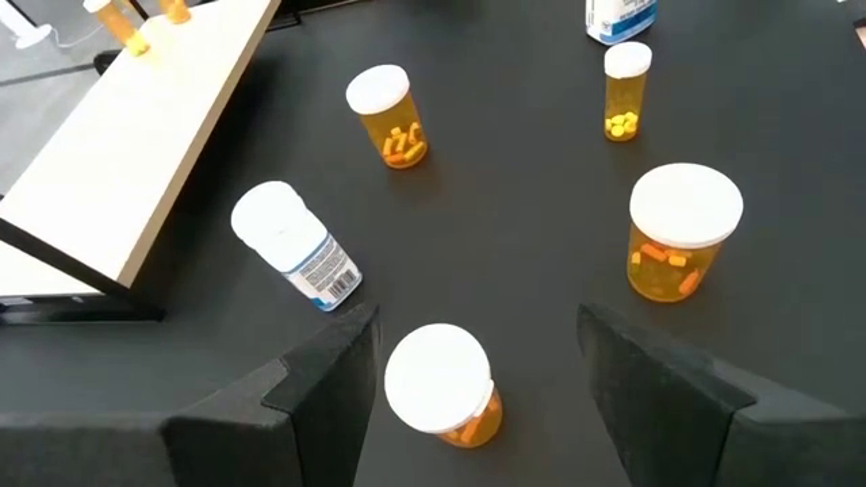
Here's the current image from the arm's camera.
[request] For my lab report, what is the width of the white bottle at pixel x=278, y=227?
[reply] 0.04m
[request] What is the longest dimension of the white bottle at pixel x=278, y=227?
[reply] 0.09m
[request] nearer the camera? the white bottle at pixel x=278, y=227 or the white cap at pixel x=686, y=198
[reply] The white cap
